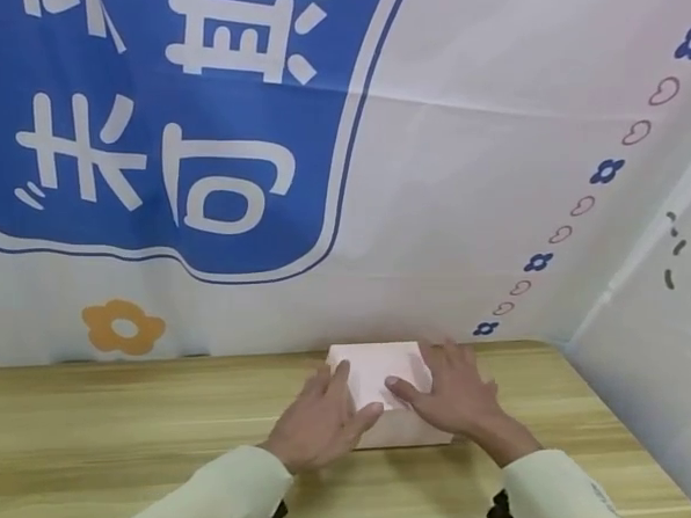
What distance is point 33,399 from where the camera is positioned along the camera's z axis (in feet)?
1.976

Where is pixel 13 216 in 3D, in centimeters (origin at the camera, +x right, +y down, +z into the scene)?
(-34.9, -5.5, 54.9)

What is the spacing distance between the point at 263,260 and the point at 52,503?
35.6 cm

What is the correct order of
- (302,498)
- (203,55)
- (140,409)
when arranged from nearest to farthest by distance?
(203,55)
(302,498)
(140,409)

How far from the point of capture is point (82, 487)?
51.2 centimetres

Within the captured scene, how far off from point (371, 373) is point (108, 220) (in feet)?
1.138

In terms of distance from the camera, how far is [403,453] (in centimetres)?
61.7

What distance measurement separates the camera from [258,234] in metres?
0.584

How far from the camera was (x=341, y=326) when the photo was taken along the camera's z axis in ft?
2.399

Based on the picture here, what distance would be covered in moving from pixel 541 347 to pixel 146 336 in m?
0.543

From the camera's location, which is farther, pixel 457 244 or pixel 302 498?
pixel 457 244

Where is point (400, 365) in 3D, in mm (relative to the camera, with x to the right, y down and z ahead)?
(63, 138, 666)

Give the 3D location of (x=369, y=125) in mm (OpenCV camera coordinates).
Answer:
(19, -136, 549)

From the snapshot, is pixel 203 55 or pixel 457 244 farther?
pixel 457 244

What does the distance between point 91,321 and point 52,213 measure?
16.7 centimetres

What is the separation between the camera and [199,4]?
0.447 meters

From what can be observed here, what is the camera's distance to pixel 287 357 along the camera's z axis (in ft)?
2.451

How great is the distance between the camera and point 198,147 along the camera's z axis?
0.507 m

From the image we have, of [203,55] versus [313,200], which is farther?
[313,200]

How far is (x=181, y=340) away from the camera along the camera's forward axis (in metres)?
0.686

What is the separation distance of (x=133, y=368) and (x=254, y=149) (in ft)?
1.185

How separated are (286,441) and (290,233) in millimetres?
236

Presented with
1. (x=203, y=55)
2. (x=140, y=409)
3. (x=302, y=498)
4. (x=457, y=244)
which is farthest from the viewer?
(x=457, y=244)
